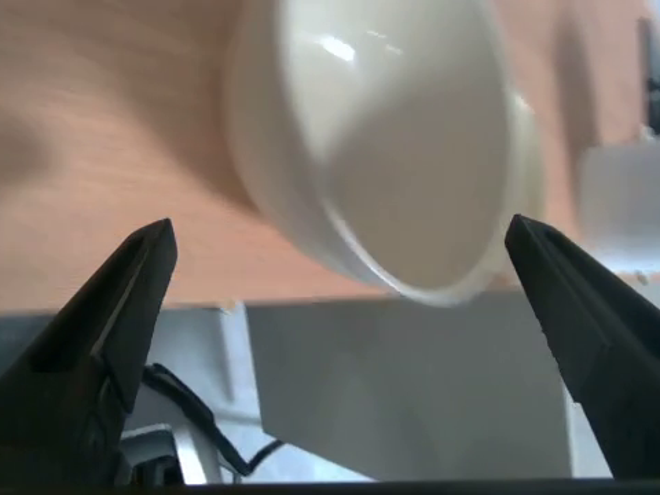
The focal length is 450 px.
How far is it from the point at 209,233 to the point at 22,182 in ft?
0.196

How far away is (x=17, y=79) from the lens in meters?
0.114

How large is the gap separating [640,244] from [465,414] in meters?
0.319

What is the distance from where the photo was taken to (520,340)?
566 mm

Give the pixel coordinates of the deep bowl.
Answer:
(395, 151)

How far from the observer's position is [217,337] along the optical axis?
1.032 m

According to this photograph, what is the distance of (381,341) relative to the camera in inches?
28.55

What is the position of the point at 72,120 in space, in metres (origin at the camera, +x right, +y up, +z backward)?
(-0.074, 0.036, -0.124)

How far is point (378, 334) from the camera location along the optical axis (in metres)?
0.728

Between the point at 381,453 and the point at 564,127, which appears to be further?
the point at 381,453

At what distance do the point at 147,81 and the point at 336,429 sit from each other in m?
0.807

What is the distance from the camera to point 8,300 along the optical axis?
0.363 feet

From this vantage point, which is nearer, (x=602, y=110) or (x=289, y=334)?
(x=602, y=110)

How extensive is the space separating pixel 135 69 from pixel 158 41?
0.046 feet

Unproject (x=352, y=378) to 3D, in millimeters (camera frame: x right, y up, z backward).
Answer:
(39, -232, -784)

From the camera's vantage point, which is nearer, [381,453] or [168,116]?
[168,116]

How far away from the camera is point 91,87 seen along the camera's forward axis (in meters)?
0.128

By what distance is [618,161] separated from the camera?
0.529m
